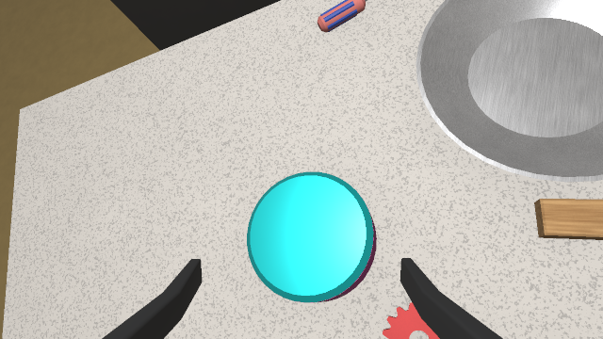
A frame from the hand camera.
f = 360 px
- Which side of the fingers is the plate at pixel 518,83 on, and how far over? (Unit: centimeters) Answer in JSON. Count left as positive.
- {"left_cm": -15.6}
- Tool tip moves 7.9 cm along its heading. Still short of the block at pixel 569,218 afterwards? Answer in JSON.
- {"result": false}
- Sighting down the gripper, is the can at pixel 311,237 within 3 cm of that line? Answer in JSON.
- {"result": true}
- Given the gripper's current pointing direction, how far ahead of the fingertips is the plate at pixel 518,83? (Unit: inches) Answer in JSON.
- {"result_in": 4.8}
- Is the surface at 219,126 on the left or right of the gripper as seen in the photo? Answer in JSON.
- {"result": "left"}
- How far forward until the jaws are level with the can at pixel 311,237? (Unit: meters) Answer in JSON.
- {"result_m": 0.076}
